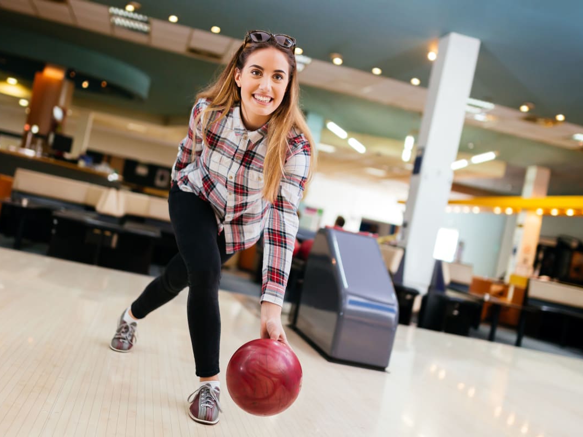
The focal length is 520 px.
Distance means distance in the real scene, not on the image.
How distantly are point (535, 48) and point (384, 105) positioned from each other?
466 cm

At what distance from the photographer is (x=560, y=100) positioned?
7546 millimetres

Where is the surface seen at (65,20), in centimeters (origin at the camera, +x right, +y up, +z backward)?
(-404, 353, -923)

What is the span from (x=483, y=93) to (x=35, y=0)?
7150 mm

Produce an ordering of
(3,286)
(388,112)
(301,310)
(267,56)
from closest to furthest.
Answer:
(267,56), (3,286), (301,310), (388,112)

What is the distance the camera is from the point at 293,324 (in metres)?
4.20

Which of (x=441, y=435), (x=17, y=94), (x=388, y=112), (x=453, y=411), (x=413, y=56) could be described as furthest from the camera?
(x=17, y=94)

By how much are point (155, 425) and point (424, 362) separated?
258cm

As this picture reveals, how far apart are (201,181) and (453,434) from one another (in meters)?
1.52

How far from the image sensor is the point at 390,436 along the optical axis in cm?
207

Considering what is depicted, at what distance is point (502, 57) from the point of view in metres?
6.51

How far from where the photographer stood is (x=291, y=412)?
207cm

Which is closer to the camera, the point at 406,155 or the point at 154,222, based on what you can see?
the point at 154,222

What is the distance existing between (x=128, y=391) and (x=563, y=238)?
16.7m

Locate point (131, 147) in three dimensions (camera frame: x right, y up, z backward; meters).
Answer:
(-6.88, 3.04, -22.32)

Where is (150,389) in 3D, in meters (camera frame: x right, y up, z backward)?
(-0.52, -0.63, -1.91)

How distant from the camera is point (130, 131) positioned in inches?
836

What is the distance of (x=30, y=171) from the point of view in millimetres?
7040

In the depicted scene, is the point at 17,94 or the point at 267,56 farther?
the point at 17,94

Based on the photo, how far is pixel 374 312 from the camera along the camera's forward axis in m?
3.25

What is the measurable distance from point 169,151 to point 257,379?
71.4 ft

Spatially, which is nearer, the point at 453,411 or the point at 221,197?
the point at 221,197

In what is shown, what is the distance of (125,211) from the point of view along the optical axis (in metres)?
7.45
